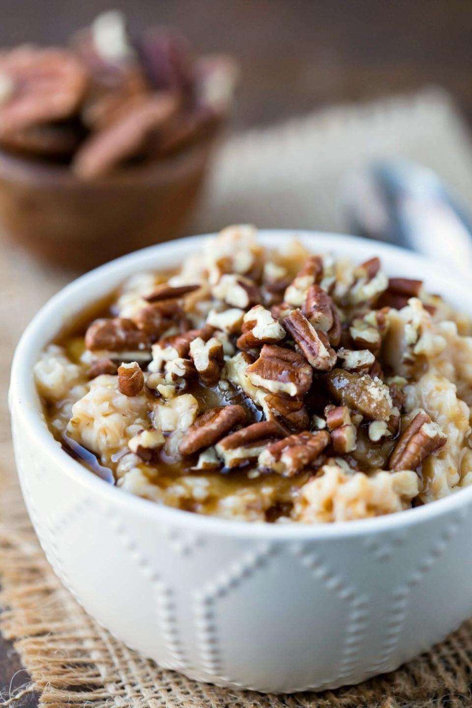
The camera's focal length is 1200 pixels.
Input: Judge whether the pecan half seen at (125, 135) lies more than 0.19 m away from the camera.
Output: yep
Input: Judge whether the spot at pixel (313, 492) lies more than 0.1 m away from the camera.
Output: yep
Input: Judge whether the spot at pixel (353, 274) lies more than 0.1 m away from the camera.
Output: yep
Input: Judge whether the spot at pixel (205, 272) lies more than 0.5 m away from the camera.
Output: nope
